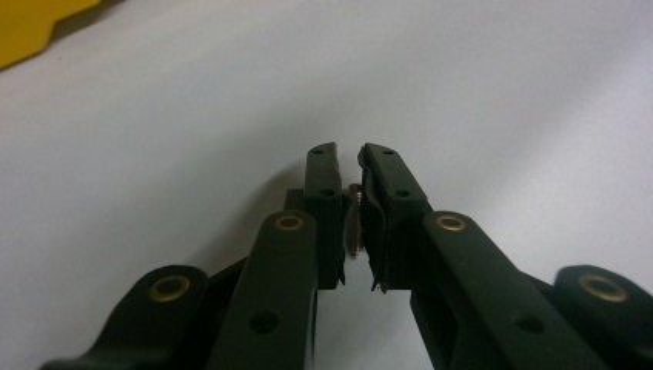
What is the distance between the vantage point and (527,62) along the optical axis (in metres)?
0.15

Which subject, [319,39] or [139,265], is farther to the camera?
[319,39]

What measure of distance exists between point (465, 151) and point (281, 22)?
0.10 meters

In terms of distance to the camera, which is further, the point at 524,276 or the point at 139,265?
the point at 139,265

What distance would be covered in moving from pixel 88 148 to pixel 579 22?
0.23 metres

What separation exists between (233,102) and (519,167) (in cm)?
11.5

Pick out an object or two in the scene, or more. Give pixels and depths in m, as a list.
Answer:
- small metal screw (354, 224): 0.091 m

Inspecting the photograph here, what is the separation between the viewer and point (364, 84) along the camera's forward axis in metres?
0.14

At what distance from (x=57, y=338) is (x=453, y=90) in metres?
0.16

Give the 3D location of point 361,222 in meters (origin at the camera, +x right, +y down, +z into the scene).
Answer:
(0.009, 0.010, 0.092)

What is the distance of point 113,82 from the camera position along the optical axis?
12.3cm

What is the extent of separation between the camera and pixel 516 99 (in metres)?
0.15

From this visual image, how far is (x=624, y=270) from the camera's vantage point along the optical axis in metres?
0.12

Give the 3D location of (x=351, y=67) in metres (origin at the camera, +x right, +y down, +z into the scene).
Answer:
(0.011, -0.050, 0.140)

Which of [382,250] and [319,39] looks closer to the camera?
[382,250]

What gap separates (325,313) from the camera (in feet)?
0.34

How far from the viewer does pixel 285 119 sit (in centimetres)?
12.8

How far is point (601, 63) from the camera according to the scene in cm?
16.0
